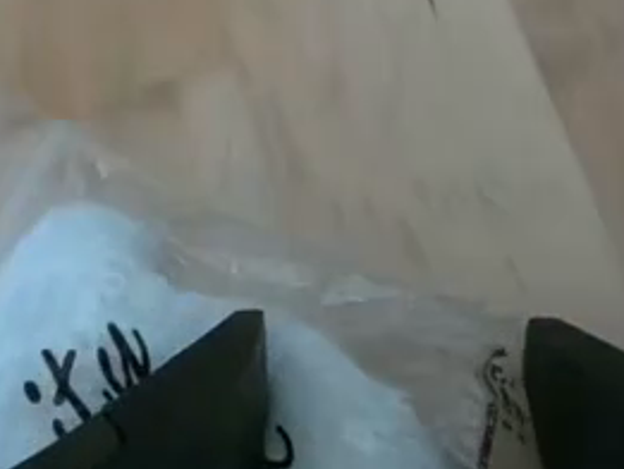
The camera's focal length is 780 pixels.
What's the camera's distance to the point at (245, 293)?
~113 millimetres.
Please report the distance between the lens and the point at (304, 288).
~113 millimetres.
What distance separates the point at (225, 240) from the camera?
~117 millimetres.
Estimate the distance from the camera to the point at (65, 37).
~128 millimetres.
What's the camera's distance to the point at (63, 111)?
~125 millimetres.
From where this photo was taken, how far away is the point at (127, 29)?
~127 millimetres.
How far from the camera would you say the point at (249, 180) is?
~119 millimetres.
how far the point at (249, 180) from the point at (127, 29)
~34 millimetres.
